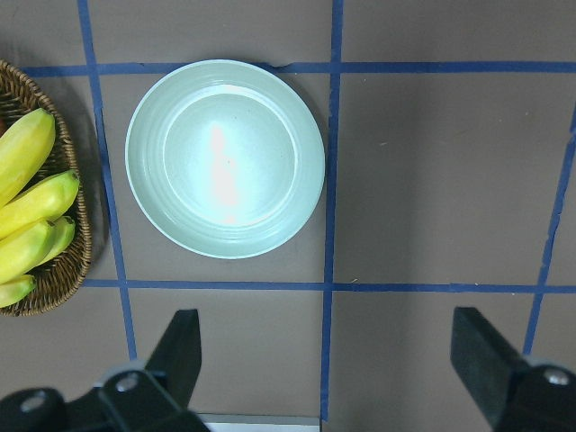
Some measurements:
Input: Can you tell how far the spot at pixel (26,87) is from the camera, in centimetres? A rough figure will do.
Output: approximately 39cm
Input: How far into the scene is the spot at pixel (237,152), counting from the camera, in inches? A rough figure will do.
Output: approximately 17in
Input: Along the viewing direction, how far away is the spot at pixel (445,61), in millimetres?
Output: approximately 400mm
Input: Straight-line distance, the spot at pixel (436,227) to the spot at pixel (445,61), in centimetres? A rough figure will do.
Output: approximately 17cm
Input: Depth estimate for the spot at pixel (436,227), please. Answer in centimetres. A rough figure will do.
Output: approximately 45cm
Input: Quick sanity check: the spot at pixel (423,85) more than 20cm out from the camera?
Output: yes
